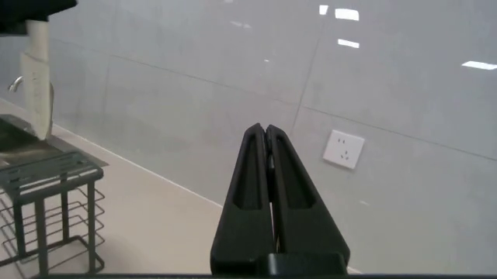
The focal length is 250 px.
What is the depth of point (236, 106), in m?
0.793
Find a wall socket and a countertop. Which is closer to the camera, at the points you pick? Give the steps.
Wall socket: pixel (344, 149), depth: about 67.8 cm
Countertop: pixel (155, 225), depth: about 59.8 cm
Comparison: 59.8 < 67.8
Closer to the camera: countertop
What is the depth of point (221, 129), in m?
0.830
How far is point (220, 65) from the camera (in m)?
0.789
